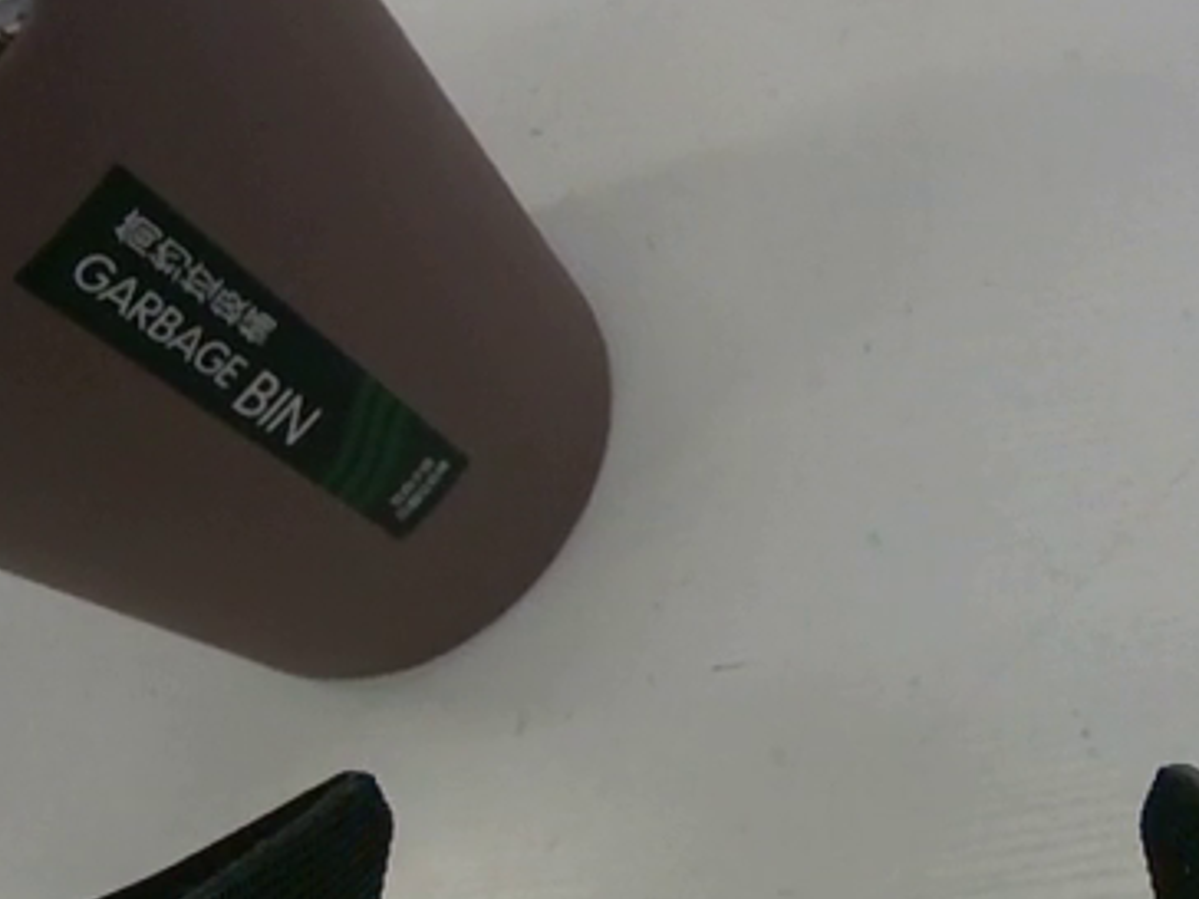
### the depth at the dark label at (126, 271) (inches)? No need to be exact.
9 in

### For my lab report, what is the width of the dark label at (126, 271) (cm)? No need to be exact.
3 cm

